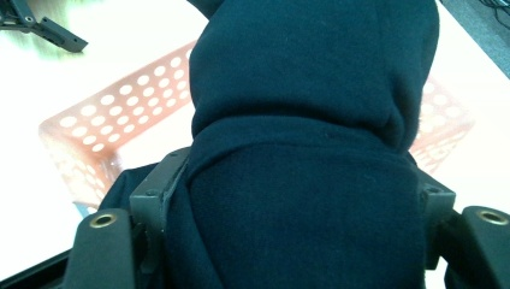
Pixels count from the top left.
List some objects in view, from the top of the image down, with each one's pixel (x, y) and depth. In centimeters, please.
1. pink plastic basket: [445, 122]; 24.2 cm
2. pink plastic basket: [84, 141]; 21.1 cm

